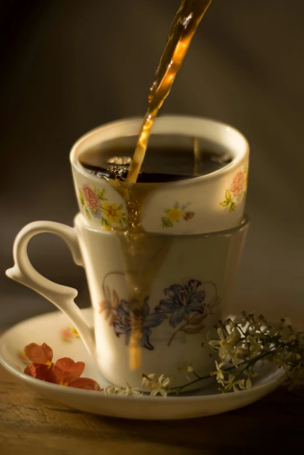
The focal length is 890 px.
From the cup handle near (45,284) to the white teacup near (165,301) it is 61 mm.
Going straight from the dark brown tea near (156,158) to the flower stem near (226,369) covers 104 mm.
From the lens, the flower stem near (226,369) is about 398 mm away.
The straight-line distance between the spot at (161,231) and the spot at (160,298) is 30 mm.
A straight line from the spot at (137,319) to the spot at (17,295) would be 185 mm long.
